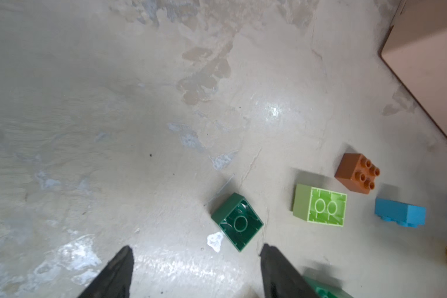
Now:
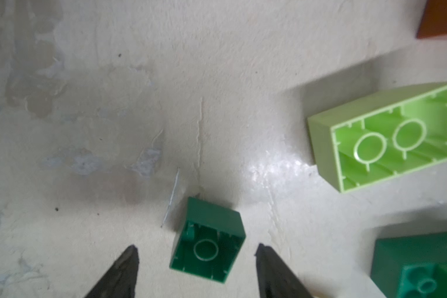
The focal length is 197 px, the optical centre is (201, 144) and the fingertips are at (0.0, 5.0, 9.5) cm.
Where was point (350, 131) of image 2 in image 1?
[315, 194]
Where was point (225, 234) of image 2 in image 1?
[254, 217]
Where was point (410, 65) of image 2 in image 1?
[331, 185]
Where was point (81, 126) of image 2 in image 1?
[202, 122]
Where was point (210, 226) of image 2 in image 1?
[250, 209]
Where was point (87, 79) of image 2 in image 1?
[221, 105]
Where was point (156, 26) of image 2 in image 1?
[259, 109]
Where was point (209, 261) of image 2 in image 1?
[239, 232]
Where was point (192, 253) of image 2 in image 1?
[232, 222]
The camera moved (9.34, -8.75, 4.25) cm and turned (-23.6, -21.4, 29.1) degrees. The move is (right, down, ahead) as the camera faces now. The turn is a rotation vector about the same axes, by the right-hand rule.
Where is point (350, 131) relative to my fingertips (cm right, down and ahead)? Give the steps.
Same point in image 1: (315, 194)
Lens distortion: small
Without the rotation = (315, 194) rotated by (23.6, 21.4, -29.1) degrees = (449, 1)
Parallax in y = 1 - 131 = -130 px
Pixels from centre = 1 - 144 = -143 px
Depth = (focal length * move down - pixels from centre * move ahead) / parallax = (197 * (-8.75) - (-143) * 4.25) / (-130) = (-1723.75 - (-607.75)) / (-130) = -1116 / (-130) = 8.6 cm
Right of the camera = (x - centre x) * depth / focal length = (350 - 201) * 8.6 / 197 = 6.5 cm
Down from the camera = (y - centre y) * depth / focal length = (131 - 144) * 8.6 / 197 = -0.6 cm
Offset = (right, down, depth) - fingertips = (6.5, -0.6, 8.6) - (0.0, 5.0, 9.5) = (6.5, -5.6, -0.9) cm
Between the fingers? no
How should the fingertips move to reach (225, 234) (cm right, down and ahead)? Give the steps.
Same point in image 1: (254, 217)
Lens distortion: small
Without the rotation = (254, 217) rotated by (23.6, 21.4, -29.1) degrees = (355, 80)
Parallax in y = 80 - 234 = -154 px
Pixels from centre = 80 - 144 = -64 px
Depth = (focal length * move down - pixels from centre * move ahead) / parallax = (197 * (-8.75) - (-64) * 4.25) / (-154) = (-1723.75 - (-272)) / (-154) = -1451.75 / (-154) = 9.4 cm
Right of the camera: about 1.1 cm
Down from the camera: about 4.0 cm
Offset = (right, down, depth) - fingertips = (1.1, 4.0, 9.4) - (0.0, 5.0, 9.5) = (1.1, -1.0, -0.1) cm
Between the fingers? yes
